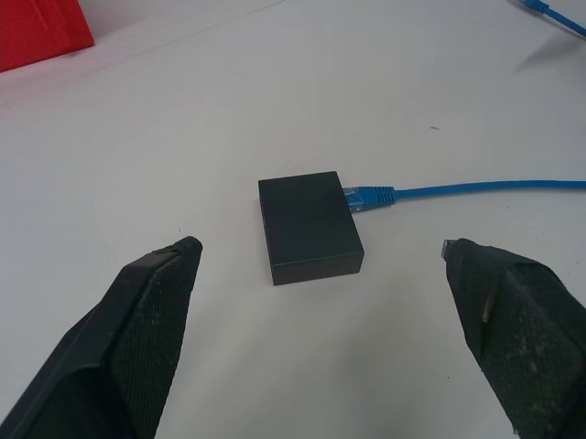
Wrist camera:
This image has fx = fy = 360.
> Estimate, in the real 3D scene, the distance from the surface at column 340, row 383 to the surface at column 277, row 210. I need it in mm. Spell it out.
Eighty-five millimetres
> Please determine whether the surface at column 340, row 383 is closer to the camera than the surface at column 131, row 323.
No
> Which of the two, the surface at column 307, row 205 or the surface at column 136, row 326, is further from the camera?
The surface at column 307, row 205
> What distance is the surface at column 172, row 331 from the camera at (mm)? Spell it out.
Seventy-nine millimetres
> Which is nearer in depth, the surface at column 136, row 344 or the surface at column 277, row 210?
The surface at column 136, row 344
